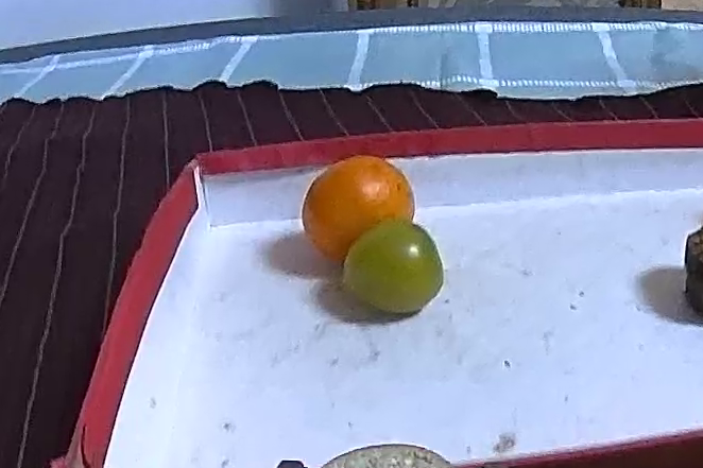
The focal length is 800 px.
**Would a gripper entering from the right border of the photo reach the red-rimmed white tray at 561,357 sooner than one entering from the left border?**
Yes

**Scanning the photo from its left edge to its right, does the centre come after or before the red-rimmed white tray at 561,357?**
Before

